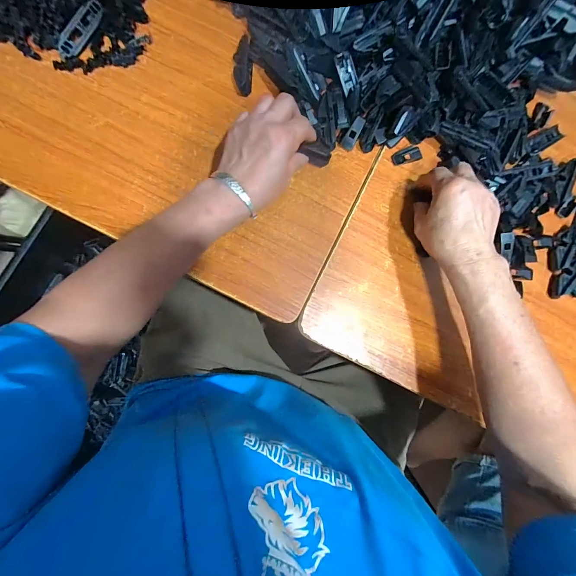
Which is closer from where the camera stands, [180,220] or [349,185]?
[180,220]

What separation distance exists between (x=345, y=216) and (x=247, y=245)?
13.3cm

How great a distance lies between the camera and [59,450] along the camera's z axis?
198mm

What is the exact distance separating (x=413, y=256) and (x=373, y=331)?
0.11 m

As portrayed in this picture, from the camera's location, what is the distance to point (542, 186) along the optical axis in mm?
404

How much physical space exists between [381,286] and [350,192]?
13.1 centimetres

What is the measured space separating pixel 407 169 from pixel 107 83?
40.8cm

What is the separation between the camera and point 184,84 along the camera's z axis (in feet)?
1.28

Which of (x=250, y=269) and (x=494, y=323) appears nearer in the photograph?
(x=494, y=323)

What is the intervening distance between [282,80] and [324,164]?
11.2 centimetres

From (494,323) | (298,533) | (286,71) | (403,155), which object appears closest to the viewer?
(298,533)

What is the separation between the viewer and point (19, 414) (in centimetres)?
18.5

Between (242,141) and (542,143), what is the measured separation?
1.385 feet

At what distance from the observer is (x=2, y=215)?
0.71 metres

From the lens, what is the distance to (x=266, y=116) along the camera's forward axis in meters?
0.30

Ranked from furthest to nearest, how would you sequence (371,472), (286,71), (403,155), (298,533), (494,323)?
(403,155) → (286,71) → (494,323) → (371,472) → (298,533)

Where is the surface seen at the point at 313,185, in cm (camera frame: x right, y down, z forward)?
(3.4, -13.4, 38.7)

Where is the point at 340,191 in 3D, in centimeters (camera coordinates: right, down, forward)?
(6.9, -12.7, 39.0)

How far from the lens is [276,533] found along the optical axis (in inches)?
7.03

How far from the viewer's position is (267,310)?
0.37 m

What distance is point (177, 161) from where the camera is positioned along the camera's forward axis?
376 mm

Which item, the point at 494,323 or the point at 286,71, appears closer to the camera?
the point at 494,323

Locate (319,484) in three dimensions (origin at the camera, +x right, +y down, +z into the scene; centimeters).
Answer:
(2.5, 15.2, 22.9)
